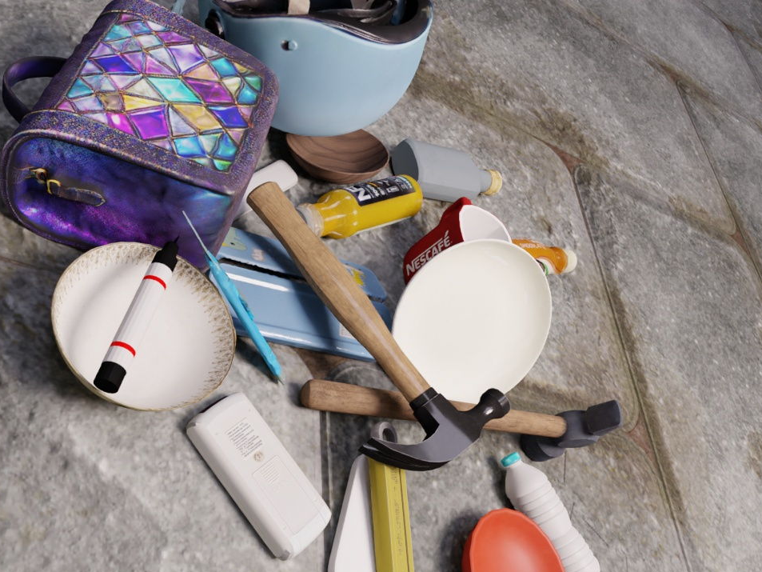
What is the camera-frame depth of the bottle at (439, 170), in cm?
95.0
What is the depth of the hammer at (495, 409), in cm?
71.2
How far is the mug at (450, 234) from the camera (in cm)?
83.2
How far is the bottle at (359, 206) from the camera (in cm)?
80.6
